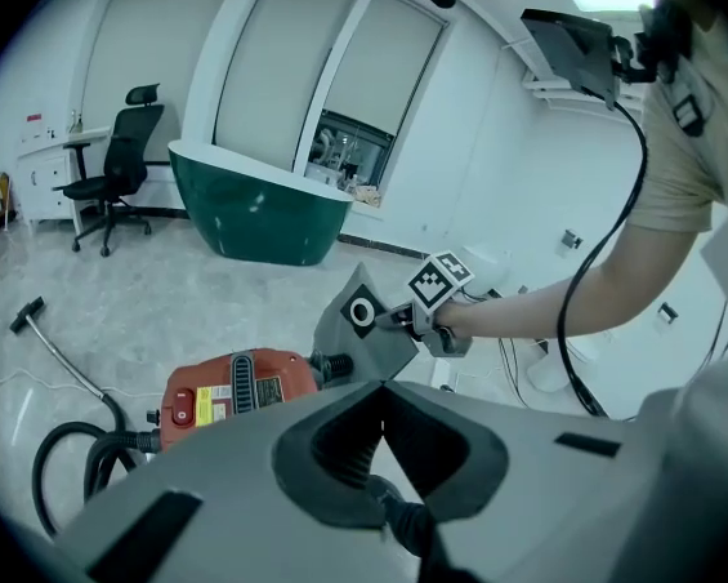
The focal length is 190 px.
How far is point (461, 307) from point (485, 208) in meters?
2.477

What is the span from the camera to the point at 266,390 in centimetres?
26.8

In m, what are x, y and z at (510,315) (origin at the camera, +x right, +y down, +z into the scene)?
(0.210, 0.035, 0.236)

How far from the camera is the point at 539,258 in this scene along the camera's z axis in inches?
62.44

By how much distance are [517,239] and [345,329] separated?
234.0cm

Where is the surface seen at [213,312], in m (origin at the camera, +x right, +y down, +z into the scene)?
(-0.722, 0.103, 0.815)

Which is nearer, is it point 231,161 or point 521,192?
point 231,161

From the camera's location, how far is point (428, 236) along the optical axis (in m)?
2.166

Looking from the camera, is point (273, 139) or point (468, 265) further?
point (468, 265)

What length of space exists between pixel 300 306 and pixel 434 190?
1.761 metres

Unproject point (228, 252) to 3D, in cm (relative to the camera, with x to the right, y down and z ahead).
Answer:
(-87.4, -24.9, 112.0)

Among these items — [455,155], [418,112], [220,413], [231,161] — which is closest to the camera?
[220,413]

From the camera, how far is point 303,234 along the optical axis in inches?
46.13

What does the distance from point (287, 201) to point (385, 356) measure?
99.2cm

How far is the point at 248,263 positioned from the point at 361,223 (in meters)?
1.135

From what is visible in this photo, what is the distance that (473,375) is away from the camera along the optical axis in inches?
38.85

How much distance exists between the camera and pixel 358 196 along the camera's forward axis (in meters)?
1.761

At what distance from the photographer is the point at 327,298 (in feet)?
3.857

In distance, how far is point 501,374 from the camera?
105.7 cm

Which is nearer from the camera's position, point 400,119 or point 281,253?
point 281,253

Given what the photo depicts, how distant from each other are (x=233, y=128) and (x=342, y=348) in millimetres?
2004

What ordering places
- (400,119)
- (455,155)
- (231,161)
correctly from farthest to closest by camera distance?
1. (455,155)
2. (400,119)
3. (231,161)

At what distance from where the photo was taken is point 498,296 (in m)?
2.015
